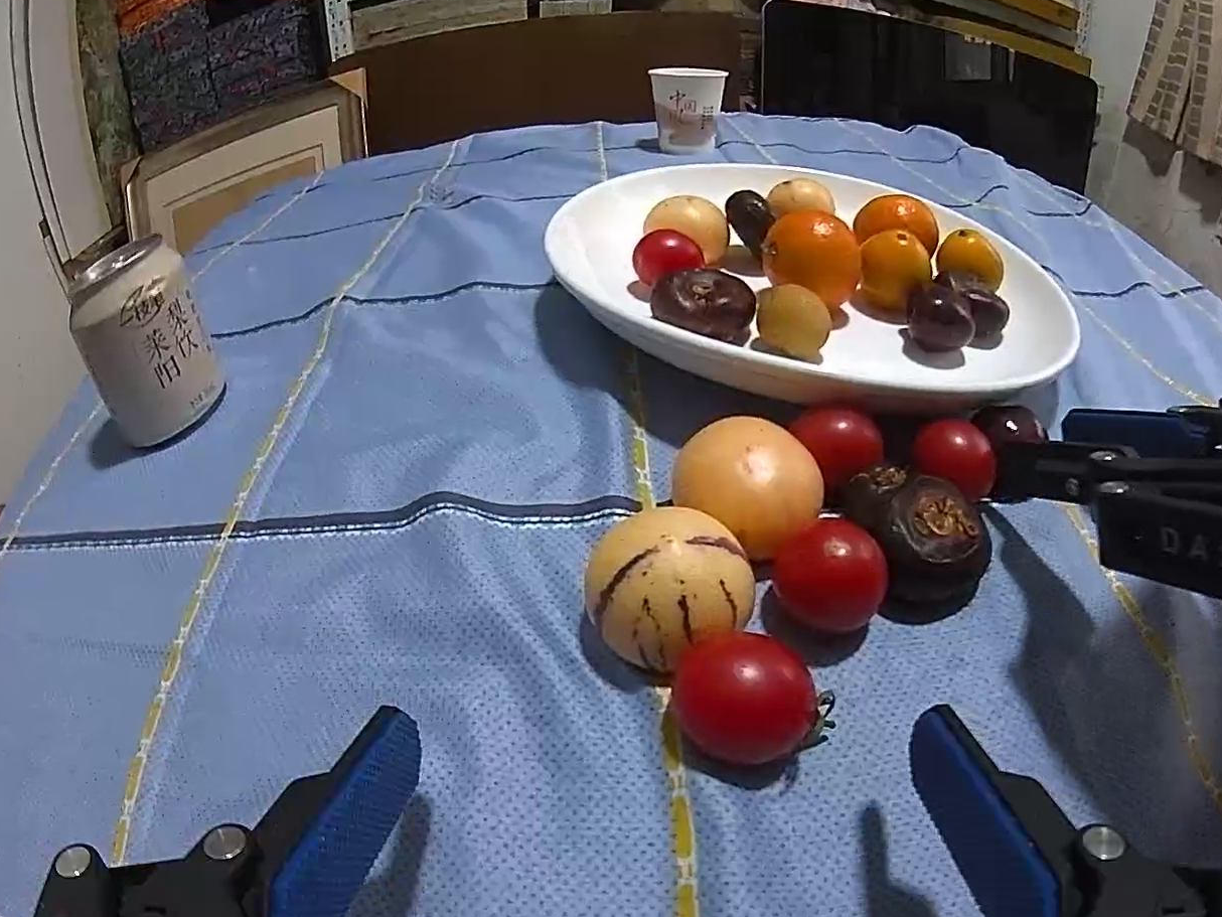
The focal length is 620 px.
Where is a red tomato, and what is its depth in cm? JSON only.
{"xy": [831, 573], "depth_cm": 14.3}
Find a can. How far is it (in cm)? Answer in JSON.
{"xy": [155, 359], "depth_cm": 19.4}
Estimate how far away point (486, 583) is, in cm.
17.0
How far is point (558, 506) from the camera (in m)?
0.192
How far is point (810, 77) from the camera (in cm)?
246.6
